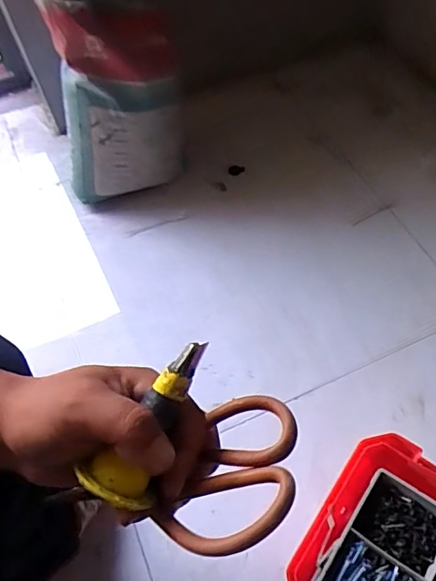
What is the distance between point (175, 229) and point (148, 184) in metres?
0.13

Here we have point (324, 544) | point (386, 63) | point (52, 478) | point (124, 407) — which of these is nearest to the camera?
point (124, 407)

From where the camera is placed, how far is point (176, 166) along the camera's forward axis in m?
1.16

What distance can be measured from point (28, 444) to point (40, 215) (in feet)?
3.68

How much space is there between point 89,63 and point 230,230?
438 millimetres

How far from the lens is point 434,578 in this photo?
49.1 centimetres

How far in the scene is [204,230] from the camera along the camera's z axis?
45.66 inches

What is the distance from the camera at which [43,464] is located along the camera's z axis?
310 millimetres

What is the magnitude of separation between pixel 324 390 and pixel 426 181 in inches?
23.10

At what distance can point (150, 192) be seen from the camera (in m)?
1.19

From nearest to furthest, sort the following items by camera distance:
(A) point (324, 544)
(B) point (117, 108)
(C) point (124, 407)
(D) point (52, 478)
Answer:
1. (C) point (124, 407)
2. (D) point (52, 478)
3. (A) point (324, 544)
4. (B) point (117, 108)

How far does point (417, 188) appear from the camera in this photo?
114.9 cm

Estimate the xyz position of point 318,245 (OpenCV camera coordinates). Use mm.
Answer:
(236, -104, 1122)

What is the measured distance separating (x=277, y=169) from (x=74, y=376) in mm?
1071

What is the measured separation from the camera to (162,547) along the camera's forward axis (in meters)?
0.82

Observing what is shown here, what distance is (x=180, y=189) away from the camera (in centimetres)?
121.1

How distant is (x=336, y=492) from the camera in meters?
0.66

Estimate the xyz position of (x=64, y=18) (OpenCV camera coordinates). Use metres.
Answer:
(-0.249, -0.447, 0.856)

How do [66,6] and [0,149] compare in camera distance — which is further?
[0,149]

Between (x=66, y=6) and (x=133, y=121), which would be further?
(x=133, y=121)

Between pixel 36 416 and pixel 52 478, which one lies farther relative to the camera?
pixel 52 478

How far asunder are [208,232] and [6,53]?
0.66 m

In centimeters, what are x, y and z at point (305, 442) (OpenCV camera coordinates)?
(16.0, 27.8, 86.6)
